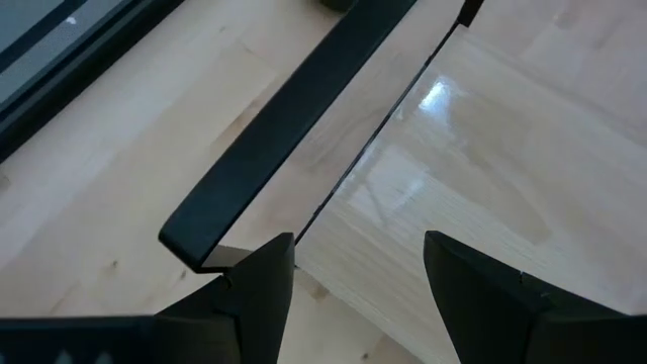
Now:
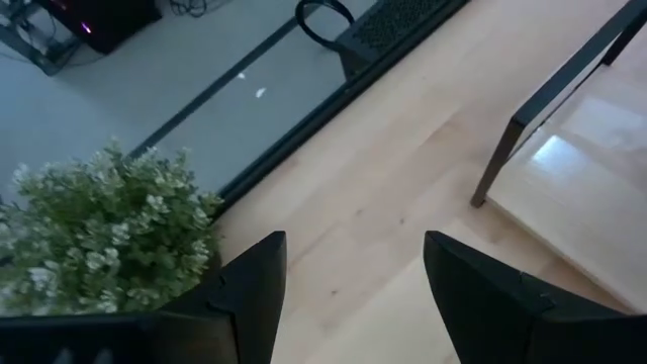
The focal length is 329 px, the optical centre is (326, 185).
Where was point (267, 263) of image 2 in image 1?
on the gripper
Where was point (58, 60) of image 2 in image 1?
out of view
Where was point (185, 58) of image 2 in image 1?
out of view
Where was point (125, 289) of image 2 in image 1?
out of view
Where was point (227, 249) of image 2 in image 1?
out of view
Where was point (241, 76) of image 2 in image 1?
[70, 22]
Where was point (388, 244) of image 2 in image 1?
hidden
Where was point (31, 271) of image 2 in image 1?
out of view
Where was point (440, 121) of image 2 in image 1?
[245, 101]
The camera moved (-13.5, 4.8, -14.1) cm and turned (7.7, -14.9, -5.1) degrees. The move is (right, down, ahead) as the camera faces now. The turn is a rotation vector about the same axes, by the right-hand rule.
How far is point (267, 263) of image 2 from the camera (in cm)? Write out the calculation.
In image 1: it moves with the camera, so can't triangulate
Depth ≈ 8.0 cm
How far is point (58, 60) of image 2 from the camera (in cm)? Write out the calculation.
In image 1: out of view, so can't triangulate
Depth ≈ 210.3 cm
